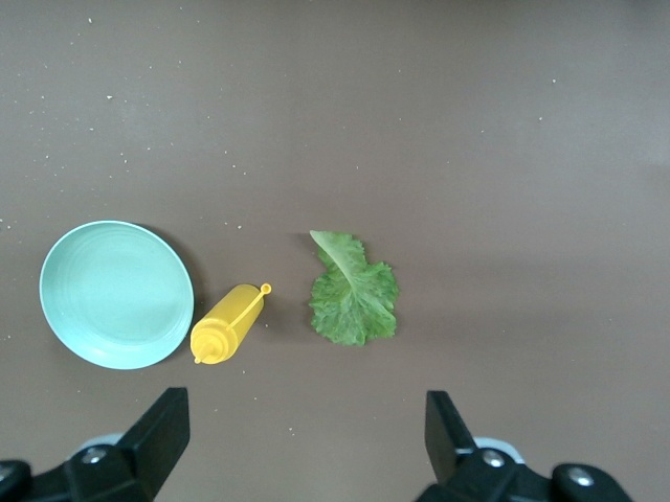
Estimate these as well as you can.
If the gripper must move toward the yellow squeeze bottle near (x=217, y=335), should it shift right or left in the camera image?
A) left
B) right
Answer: A)
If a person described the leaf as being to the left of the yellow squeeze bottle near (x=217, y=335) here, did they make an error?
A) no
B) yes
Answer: B)
